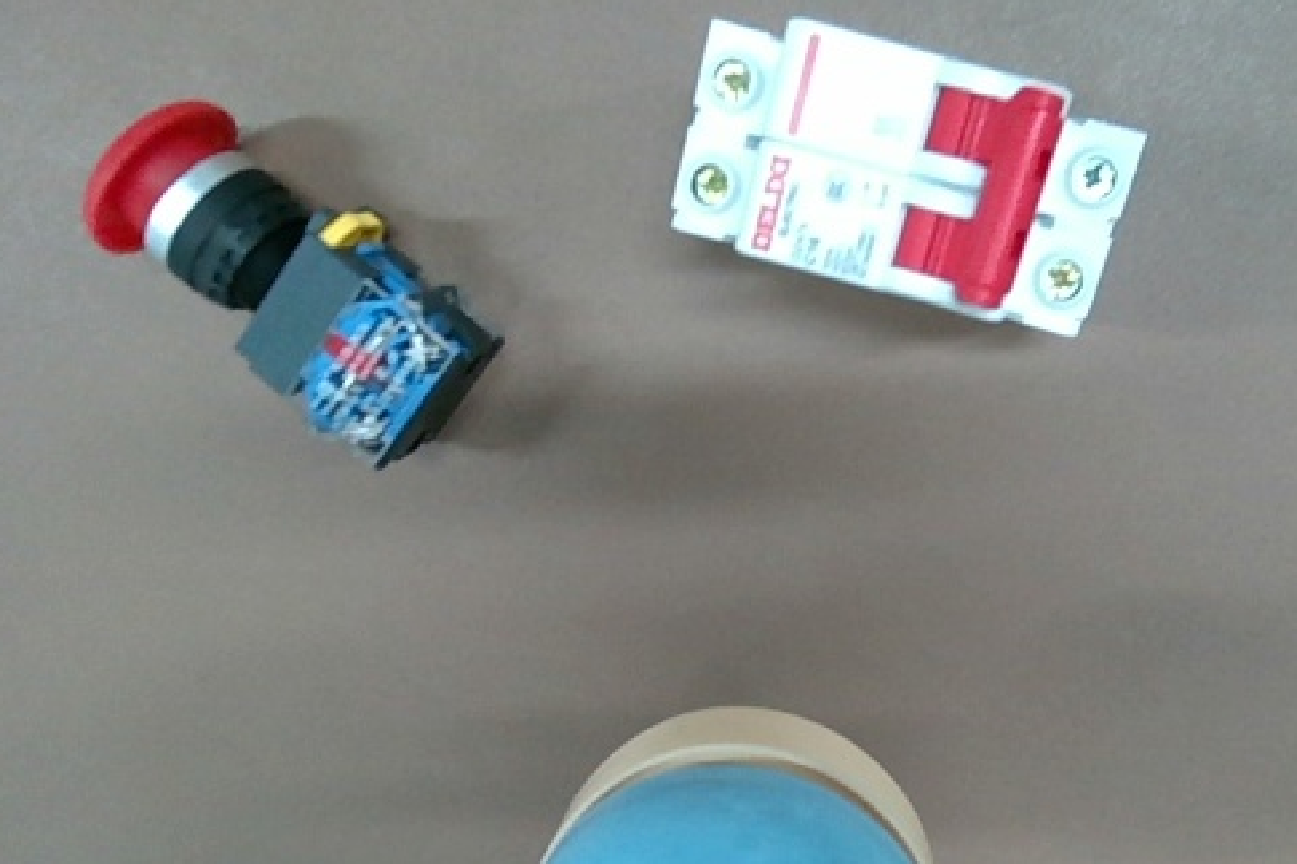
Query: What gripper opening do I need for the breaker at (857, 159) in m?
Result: 0.035 m
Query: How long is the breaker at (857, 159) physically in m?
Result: 0.075 m
